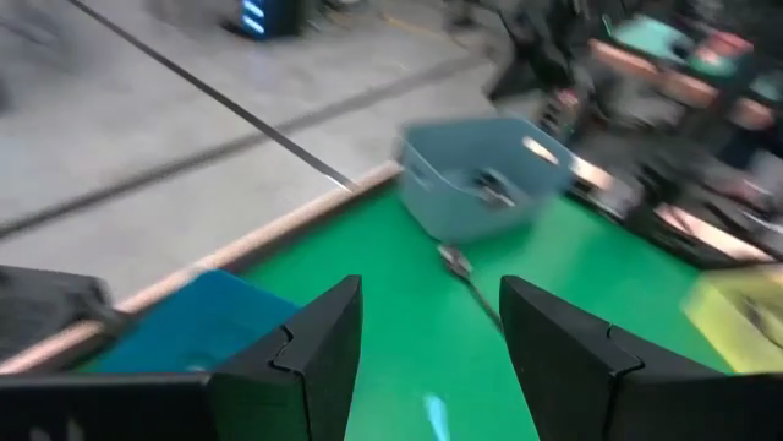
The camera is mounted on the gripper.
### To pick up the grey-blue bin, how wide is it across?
about 281 mm

